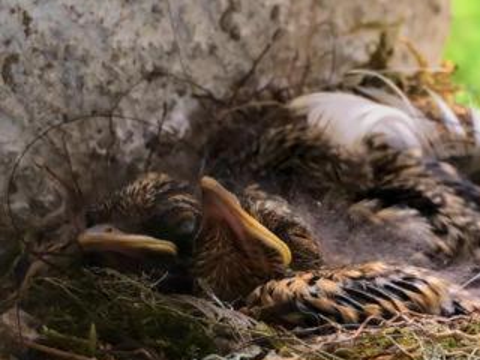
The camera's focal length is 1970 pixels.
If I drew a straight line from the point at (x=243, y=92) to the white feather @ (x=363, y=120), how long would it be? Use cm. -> 3.4cm
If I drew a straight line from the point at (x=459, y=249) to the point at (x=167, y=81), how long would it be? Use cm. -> 8.5cm
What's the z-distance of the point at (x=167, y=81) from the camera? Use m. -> 0.498m
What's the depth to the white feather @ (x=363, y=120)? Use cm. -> 51.7cm
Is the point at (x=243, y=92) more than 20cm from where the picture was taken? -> Yes
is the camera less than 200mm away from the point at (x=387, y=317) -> No
